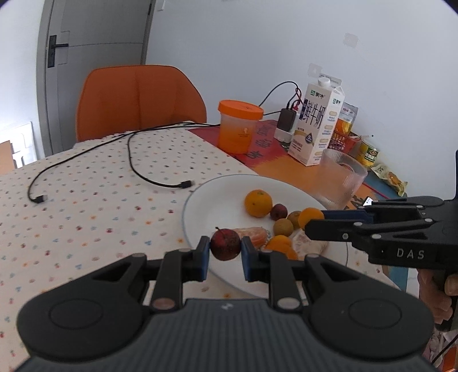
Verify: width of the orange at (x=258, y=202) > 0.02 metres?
yes
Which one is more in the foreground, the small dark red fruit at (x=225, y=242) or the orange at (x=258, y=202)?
the small dark red fruit
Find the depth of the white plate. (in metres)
0.276 metres
